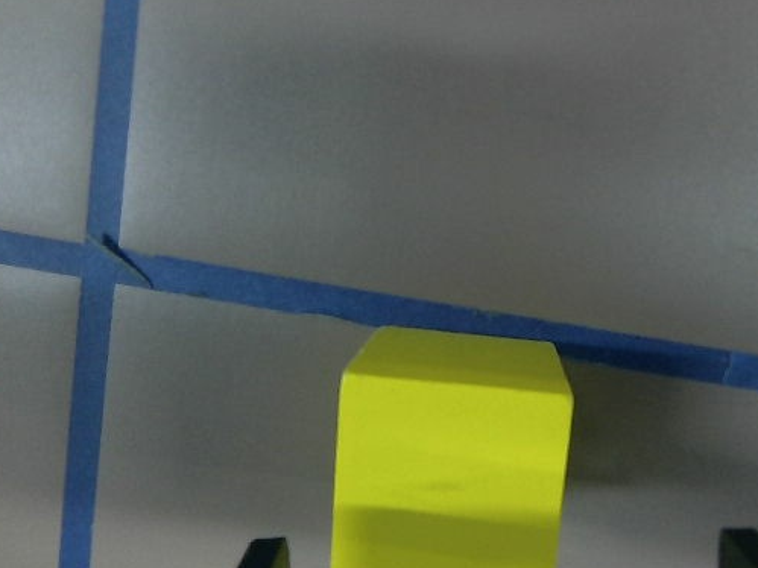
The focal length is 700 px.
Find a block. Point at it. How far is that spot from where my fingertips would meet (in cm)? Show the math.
Where the fingertips would meet: pixel (499, 549), depth ≈ 16.0 cm
Block: pixel (453, 460), depth ≈ 15.2 cm
Forward = object depth − fingertip depth = 15.2 − 16.0 = -0.8 cm
Right of the fingertips ≈ -1.0 cm
Down from the fingertips ≈ -2.2 cm
Distance = √(forward² + right² + down²) = √((-0.8)² + (-1.0)² + (-2.2)²) = 2.5 cm
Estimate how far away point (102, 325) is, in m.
0.205
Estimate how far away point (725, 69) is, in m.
0.185
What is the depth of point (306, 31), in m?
0.190
